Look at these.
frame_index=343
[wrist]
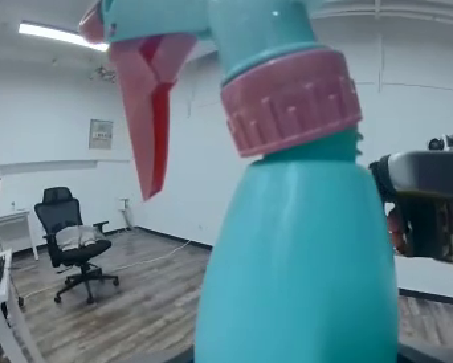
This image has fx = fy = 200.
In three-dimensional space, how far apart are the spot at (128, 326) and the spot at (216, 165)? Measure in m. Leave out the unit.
2.29

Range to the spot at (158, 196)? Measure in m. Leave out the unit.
4.06

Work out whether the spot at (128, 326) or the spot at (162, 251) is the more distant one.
spot at (162, 251)

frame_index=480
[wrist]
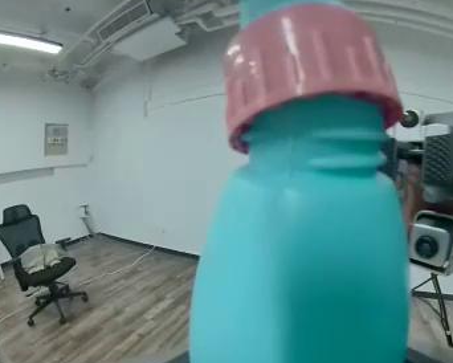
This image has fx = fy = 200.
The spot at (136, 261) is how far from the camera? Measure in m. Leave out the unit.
2.94

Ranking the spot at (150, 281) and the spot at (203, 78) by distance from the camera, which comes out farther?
spot at (203, 78)

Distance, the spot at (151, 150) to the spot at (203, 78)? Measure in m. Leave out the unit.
1.30

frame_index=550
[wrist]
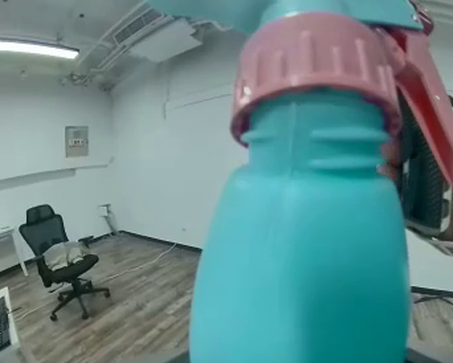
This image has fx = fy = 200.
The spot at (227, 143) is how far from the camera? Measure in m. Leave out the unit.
2.74

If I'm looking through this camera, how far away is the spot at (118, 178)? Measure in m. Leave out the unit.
4.43

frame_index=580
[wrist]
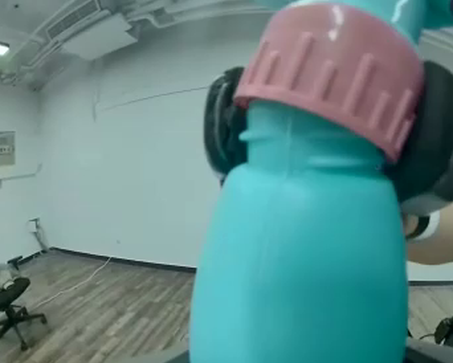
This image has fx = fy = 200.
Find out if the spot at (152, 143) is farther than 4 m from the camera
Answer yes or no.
no

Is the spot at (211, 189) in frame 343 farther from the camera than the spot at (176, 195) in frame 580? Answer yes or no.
yes

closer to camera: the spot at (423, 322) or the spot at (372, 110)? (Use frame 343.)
spot at (423, 322)

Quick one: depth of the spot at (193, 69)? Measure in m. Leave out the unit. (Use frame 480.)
2.89

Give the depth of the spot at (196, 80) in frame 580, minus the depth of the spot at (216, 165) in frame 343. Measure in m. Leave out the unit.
-0.61

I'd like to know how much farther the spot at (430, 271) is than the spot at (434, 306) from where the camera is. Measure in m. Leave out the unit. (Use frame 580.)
0.42

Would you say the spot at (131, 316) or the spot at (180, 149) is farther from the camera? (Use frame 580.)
spot at (180, 149)

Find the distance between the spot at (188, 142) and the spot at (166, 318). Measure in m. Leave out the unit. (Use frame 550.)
2.35

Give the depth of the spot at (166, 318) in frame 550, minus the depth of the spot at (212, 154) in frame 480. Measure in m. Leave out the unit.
-1.10

